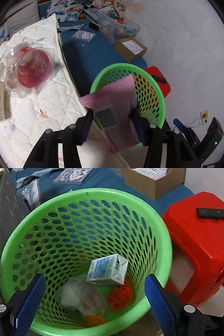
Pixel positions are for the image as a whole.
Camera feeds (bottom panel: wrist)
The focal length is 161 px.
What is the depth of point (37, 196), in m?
0.884
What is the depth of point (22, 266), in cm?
26.9
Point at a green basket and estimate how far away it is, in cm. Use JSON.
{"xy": [41, 232], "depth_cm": 32.7}
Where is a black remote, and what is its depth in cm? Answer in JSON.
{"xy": [215, 214], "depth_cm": 41.8}
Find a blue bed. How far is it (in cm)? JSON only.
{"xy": [106, 175], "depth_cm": 86.9}
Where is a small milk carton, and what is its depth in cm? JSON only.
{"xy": [107, 269], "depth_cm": 36.5}
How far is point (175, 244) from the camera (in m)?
0.527
